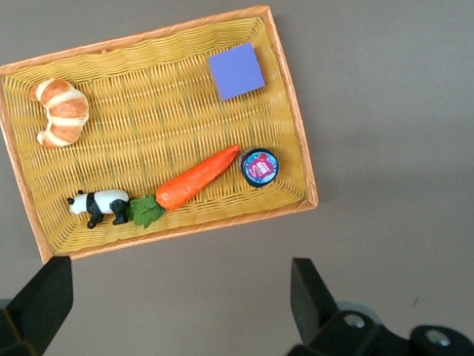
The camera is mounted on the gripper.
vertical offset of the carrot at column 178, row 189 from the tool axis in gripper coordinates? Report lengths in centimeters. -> Down 4.4 centimeters.
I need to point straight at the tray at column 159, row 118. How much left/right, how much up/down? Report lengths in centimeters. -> Left 5.9 centimeters and up 5.5 centimeters.
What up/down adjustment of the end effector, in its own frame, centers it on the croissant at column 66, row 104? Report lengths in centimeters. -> Up 7.6 centimeters.
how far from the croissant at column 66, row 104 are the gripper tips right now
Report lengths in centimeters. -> 41.5 centimeters.
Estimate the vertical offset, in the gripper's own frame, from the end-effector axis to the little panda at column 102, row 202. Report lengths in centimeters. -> Down 6.4 centimeters.
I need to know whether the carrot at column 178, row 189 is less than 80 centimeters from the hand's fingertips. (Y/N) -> Y.
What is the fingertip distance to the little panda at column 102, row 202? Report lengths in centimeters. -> 40.5 centimeters.
